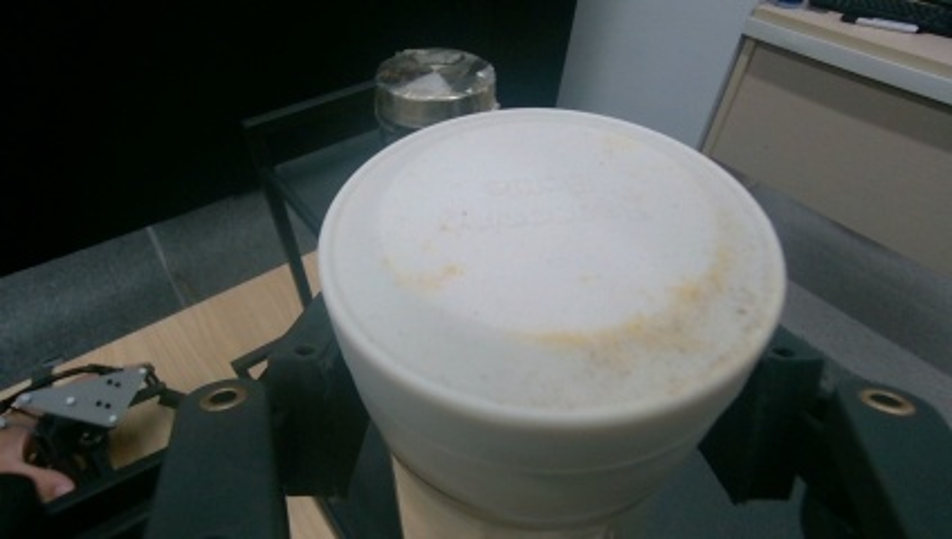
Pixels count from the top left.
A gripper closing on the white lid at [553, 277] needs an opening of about 6.1 cm.
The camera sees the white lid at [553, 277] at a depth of 6.2 cm.
